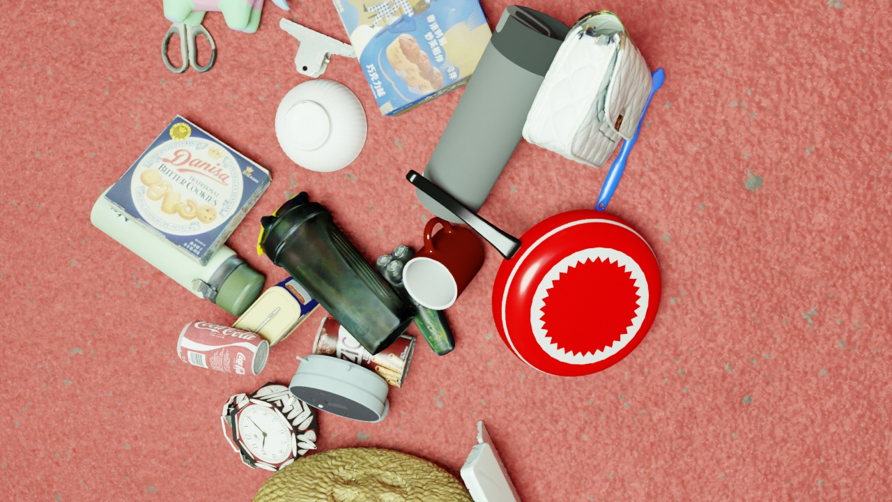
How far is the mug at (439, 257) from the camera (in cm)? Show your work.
Endpoints: (463, 227), (421, 305)
Physical size ~ 10.8 cm
Size in the image = sqrt((463 - 421)**2 + (305 - 227)**2) = 89 px
Focal length ~ 640 px
Distance from the camera = focal length * physical size / size in the image = 640 * 10.8 / 89 = 77.7 cm
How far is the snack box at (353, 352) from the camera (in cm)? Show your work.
Endpoints: (317, 332), (410, 362)
Physical size ~ 12.9 cm
Size in the image = sqrt((410 - 317)**2 + (362 - 332)**2) = 98 px
Distance from the camera = focal length * physical size / size in the image = 640 * 12.9 / 98 = 84.2 cm
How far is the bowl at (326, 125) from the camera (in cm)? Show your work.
Endpoints: (319, 78), (320, 172)
Physical size ~ 11.7 cm
Size in the image = sqrt((320 - 319)**2 + (172 - 78)**2) = 94 px
Distance from the camera = focal length * physical size / size in the image = 640 * 11.7 / 94 = 79.7 cm
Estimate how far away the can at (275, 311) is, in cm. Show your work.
Endpoints: (237, 328), (291, 276)
Physical size ~ 9.8 cm
Size in the image = sqrt((291 - 237)**2 + (328 - 276)**2) = 75 px
Distance from the camera = focal length * physical size / size in the image = 640 * 9.8 / 75 = 83.6 cm
